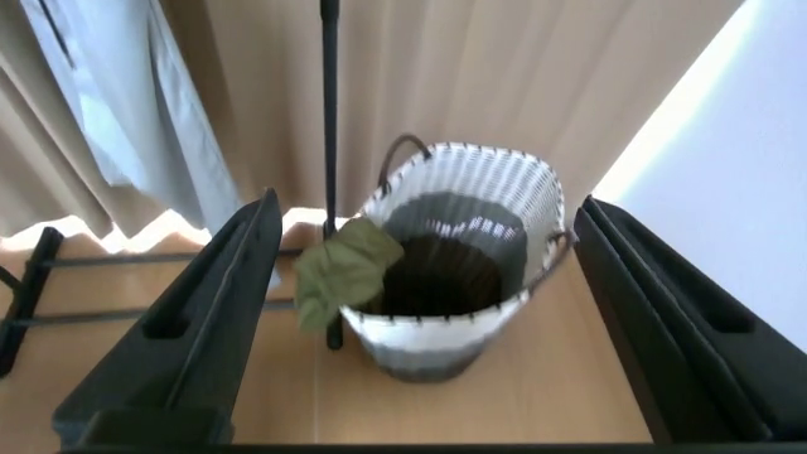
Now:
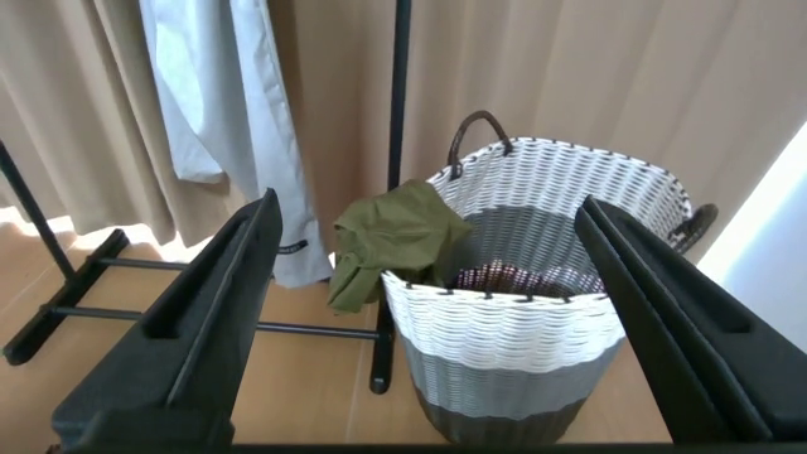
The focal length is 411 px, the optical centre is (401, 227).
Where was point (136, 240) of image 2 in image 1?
[70, 233]
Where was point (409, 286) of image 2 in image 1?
[361, 318]
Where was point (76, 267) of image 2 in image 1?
[19, 277]
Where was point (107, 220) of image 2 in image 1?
[33, 219]
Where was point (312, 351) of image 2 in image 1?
[273, 322]
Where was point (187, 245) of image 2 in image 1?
[128, 235]
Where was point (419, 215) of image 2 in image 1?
[363, 254]
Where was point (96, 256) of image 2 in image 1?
[36, 261]
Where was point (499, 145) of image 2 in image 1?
[420, 157]
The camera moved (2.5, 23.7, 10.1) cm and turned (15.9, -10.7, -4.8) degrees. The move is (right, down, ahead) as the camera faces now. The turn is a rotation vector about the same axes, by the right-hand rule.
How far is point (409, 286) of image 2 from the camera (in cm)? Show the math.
Match in image 1: (361, 318)
Lens distortion: small
Without the rotation = (361, 318) rotated by (-15.9, 10.7, 4.8) degrees = (425, 448)
Parallax in y = 448 - 286 = 162 px
Pixels from centre = 448 - 227 = 221 px
Depth = (focal length × move down - pixels from centre × move ahead) / parallax = (411 × 23.7 - 221 × 10.1) / 162 = (9740.7 - 2232.1) / 162 = 7508.6 / 162 = 46.3 cm
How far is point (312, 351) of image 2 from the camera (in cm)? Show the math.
Match in image 1: (273, 322)
Lens distortion: small
Without the rotation = (273, 322) rotated by (-15.9, 10.7, 4.8) degrees = (332, 438)
Parallax in y = 438 - 351 = 87 px
Pixels from centre = 438 - 227 = 211 px
Depth = (focal length × move down - pixels from centre × move ahead) / parallax = (411 × 23.7 - 211 × 10.1) / 87 = (9740.7 - 2131.1) / 87 = 7609.6 / 87 = 87.5 cm
